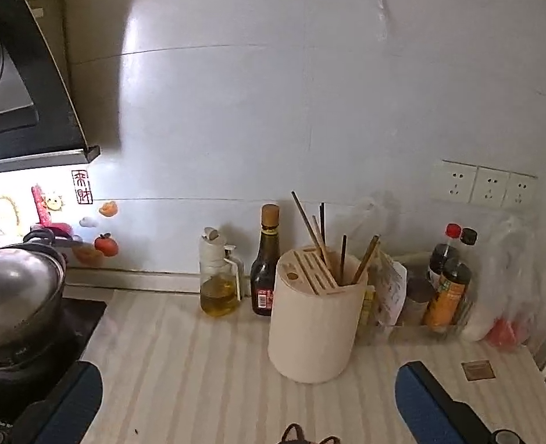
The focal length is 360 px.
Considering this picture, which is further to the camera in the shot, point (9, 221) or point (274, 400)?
point (9, 221)

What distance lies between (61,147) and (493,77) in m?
0.804

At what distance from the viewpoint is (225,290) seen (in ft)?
2.294

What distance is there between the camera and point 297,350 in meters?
0.546

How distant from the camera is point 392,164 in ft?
2.119

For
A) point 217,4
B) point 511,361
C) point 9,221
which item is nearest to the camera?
point 217,4

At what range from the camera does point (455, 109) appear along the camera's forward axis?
0.587 metres

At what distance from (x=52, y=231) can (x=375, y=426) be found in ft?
2.542

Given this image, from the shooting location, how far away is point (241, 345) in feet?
2.140

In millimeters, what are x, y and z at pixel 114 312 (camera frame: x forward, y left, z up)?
(710, 348, -193)

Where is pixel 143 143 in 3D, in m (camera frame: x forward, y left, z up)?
(0.636, 0.243, 0.153)

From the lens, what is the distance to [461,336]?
0.663 metres

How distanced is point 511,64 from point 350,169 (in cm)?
40.4

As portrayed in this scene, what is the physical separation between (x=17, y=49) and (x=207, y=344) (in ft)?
2.048

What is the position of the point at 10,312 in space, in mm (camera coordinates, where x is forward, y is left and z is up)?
(482, 454, -147)

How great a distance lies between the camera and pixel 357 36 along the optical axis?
0.537 m

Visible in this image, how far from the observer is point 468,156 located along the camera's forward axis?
2.062ft

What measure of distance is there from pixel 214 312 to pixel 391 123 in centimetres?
50.9

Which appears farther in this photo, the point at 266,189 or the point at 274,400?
the point at 266,189

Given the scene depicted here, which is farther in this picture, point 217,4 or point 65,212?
point 65,212

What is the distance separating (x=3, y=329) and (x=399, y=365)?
722 millimetres

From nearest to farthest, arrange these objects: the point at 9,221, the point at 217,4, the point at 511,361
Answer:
the point at 217,4, the point at 511,361, the point at 9,221

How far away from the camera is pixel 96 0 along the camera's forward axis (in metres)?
0.497
